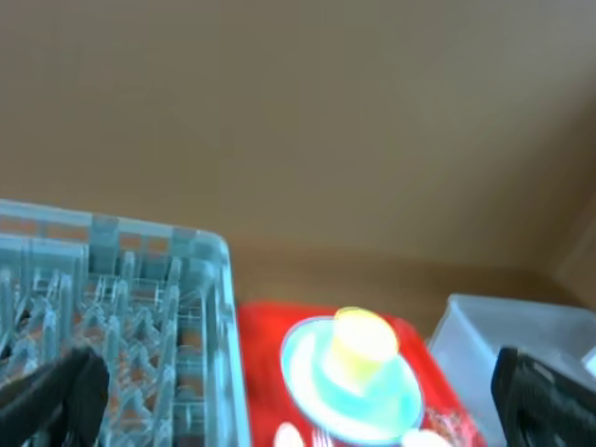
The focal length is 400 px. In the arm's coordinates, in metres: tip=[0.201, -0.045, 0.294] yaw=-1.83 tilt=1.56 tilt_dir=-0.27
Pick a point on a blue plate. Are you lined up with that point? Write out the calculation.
Blue plate: pixel (366, 417)
Going straight down, the gripper lands: below the image
Gap right in the image ≈ 0.173 m
Gap up in the image ≈ 0.237 m
Image right, in the arm's axes = (cos(yaw), sin(yaw)) = (cos(-1.83), sin(-1.83)) = (-0.256, -0.967)
Image up, in the arm's axes = (-sin(yaw), cos(yaw)) = (0.967, -0.256)
Move = gap right × image right + gap up × image up = 0.173 × (-0.256, -0.967) + 0.237 × (0.967, -0.256) = (0.185, -0.228) m
Goal = tip + move = (0.201, -0.045) + (0.185, -0.228) = (0.386, -0.273) m
Distance to move = √(0.185² + (-0.228)²) = 0.294 m
Lined up (within 0.02 m)? 0.294 ≥ 0.02, so no
